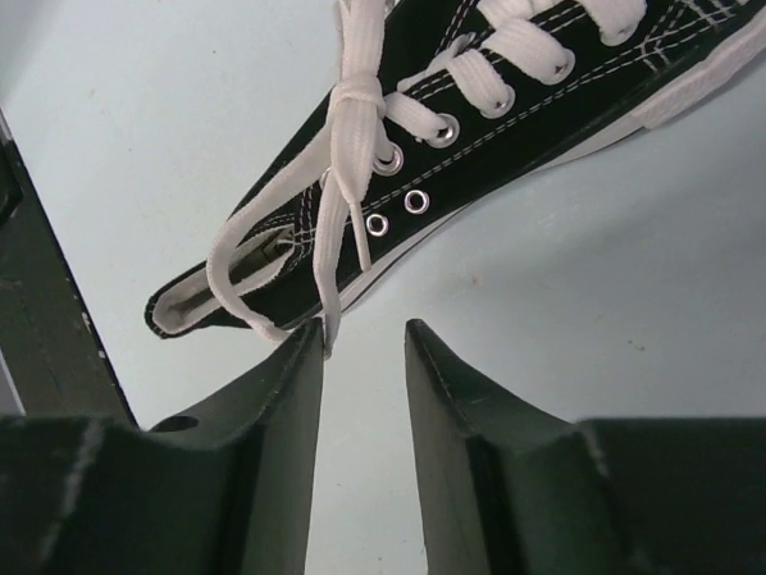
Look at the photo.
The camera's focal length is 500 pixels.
Question: Answer false or true: the knot is to the right of the black canvas shoe.
Answer: False.

Question: After a pan to centre the black canvas shoe that goes twice as far as needed, on which side of centre does the black canvas shoe end up, right or left?
Answer: Left.

